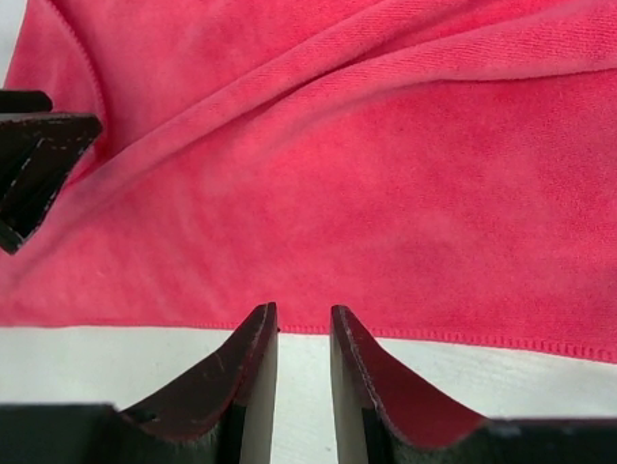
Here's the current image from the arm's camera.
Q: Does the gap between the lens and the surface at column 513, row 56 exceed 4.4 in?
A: Yes
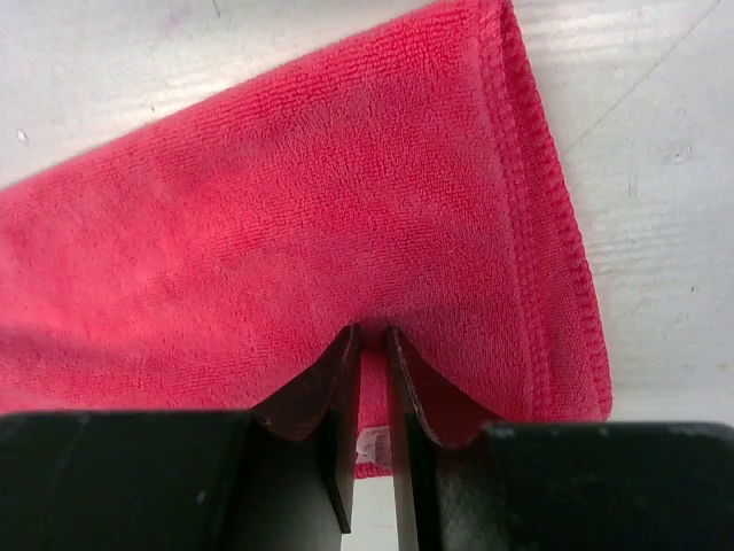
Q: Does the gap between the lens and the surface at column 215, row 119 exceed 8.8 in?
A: No
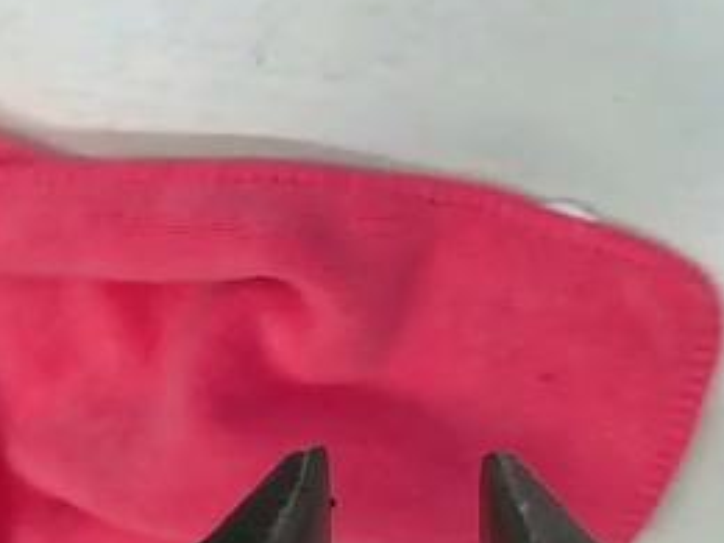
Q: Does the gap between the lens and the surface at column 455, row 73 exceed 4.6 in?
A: Yes
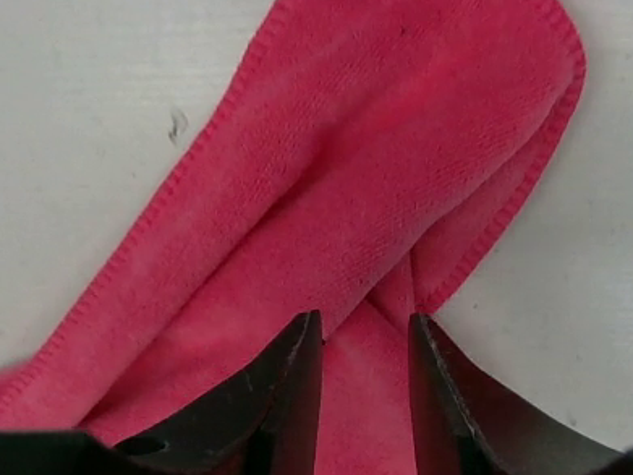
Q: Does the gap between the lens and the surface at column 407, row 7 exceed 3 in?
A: Yes
